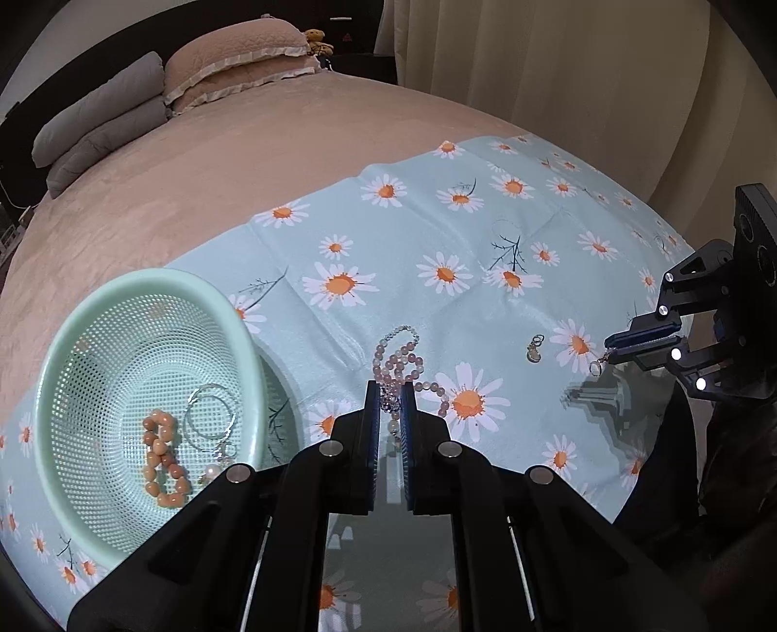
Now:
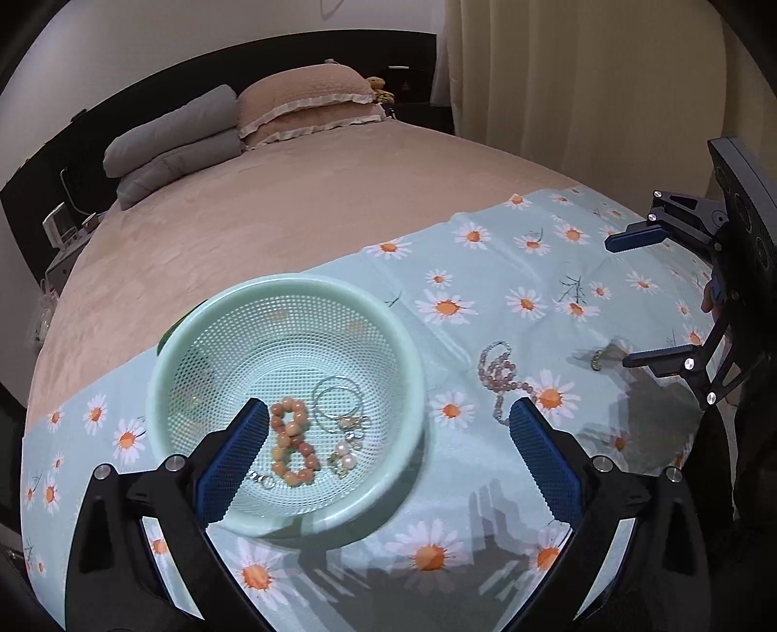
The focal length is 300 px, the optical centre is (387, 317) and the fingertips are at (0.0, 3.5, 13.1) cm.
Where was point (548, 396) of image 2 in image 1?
[465, 401]
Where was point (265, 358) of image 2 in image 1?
[145, 362]
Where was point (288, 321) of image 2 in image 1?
[164, 318]
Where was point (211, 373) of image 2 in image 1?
[101, 381]
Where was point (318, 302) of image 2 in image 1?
[171, 300]
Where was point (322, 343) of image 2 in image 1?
[195, 344]
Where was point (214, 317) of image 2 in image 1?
[86, 323]
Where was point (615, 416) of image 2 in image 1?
[555, 424]
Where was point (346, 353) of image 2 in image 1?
[217, 354]
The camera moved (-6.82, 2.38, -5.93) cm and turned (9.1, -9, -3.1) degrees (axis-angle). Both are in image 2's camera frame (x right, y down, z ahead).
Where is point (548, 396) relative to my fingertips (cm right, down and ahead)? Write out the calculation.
Match in image 1: (465, 401)
Lens distortion: too large to triangulate
Estimated depth ≈ 25.2 cm
Right of the camera ≈ 15.5 cm
Down from the camera ≈ 7.7 cm
Offset = (right, down, depth) − fingertips = (15.5, 7.7, 25.2) − (0.0, 3.5, 13.1) = (15.5, 4.2, 12.1) cm
Would closing now pinch that exact spot? no
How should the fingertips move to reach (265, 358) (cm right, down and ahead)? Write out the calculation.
Match in image 1: (145, 362)
Lens distortion: too large to triangulate
Estimated depth ≈ 28.0 cm
Right of the camera ≈ -12.2 cm
Down from the camera ≈ 4.1 cm
Offset = (right, down, depth) − fingertips = (-12.2, 4.1, 28.0) − (0.0, 3.5, 13.1) = (-12.2, 0.6, 14.9) cm
Would closing now pinch that exact spot? no
